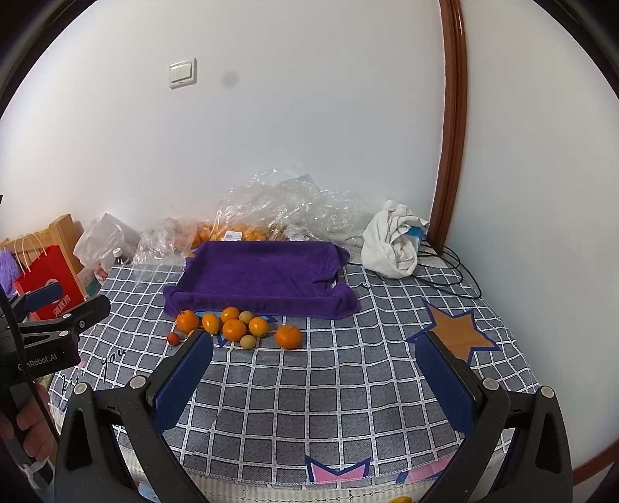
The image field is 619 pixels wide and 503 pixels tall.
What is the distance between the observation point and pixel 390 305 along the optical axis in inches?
17.39

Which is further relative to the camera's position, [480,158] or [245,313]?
[480,158]

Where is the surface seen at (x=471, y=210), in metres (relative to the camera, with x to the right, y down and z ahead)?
(0.449, -0.151, 0.563)

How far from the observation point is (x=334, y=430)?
25.0 centimetres

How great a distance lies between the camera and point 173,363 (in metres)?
0.075

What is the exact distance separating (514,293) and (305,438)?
1.694ft

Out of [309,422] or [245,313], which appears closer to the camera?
[309,422]

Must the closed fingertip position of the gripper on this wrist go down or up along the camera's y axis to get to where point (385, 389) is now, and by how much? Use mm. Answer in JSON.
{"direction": "down", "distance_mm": 139}

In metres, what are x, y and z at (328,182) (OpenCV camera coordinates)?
(0.041, -0.234, 0.665)

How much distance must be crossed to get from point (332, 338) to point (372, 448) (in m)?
0.192

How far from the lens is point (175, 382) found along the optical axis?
0.229 ft

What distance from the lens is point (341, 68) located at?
0.485m

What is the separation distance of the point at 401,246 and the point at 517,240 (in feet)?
0.959

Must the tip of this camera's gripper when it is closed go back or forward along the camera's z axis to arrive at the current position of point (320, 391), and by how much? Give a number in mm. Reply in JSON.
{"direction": "forward", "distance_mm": 166}

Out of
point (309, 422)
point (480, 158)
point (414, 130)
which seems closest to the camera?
point (309, 422)

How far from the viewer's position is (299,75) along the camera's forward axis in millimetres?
492

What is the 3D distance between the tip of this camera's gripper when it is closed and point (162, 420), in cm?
9.2

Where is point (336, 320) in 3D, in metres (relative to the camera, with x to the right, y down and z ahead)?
(0.040, 0.102, 0.415)

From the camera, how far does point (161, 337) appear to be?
35.1cm

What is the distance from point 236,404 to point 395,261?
407mm

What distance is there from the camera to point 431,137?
0.594 meters

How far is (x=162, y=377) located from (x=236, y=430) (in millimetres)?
251

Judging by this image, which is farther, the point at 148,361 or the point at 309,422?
the point at 148,361

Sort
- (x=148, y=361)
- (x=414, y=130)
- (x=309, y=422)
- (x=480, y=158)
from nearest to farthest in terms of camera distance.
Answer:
(x=309, y=422), (x=148, y=361), (x=480, y=158), (x=414, y=130)

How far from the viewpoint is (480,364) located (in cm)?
30.8

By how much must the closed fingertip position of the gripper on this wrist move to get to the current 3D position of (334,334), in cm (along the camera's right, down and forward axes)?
(3.3, 8.3, 25.6)

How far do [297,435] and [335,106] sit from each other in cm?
71.6
